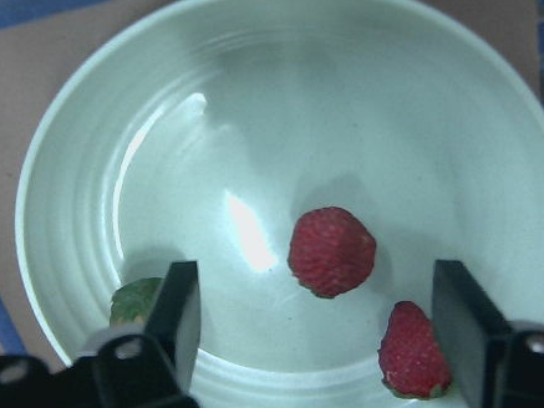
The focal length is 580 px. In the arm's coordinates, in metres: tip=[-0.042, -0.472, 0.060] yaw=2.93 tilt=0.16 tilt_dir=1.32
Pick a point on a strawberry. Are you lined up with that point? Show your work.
Strawberry: at (332, 250)
Going straight down, the gripper lands at: (309, 192)
Error right in the picture ≈ 0.008 m
Error up in the picture ≈ -0.019 m
Picture right, in the arm's axes = (cos(yaw), sin(yaw)) = (cos(2.93), sin(2.93)) = (-0.978, 0.210)
Picture up, in the arm's axes = (-sin(yaw), cos(yaw)) = (-0.210, -0.978)
Move = error right * picture right + error up * picture up = 0.008 * (-0.978, 0.210) + (-0.019) * (-0.210, -0.978) = (-0.004, 0.020) m
Target = tip + move = (-0.042, -0.472) + (-0.004, 0.020) = (-0.046, -0.452) m
Length of the move = sqrt((-0.004)^2 + 0.020^2) = 0.02040 m
Lined up (within 0.02 m)? 0.02040 >= 0.02, so no
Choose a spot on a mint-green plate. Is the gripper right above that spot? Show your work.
Mint-green plate: at (260, 102)
Going straight down, the gripper lands at: (309, 192)
Error right in the picture ≈ -0.017 m
Error up in the picture ≈ 0.035 m
Picture right, in the arm's axes = (cos(yaw), sin(yaw)) = (cos(2.93), sin(2.93)) = (-0.978, 0.210)
Picture up, in the arm's axes = (-sin(yaw), cos(yaw)) = (-0.210, -0.978)
Move = error right * picture right + error up * picture up = -0.017 * (-0.978, 0.210) + 0.035 * (-0.210, -0.978) = (0.009, -0.038) m
Target = tip + move = (-0.042, -0.472) + (0.009, -0.038) = (-0.033, -0.510) m
Length of the move = sqrt(0.009^2 + (-0.038)^2) = 0.039 m
Lined up (within 0.02 m)? 0.039 >= 0.02, so no
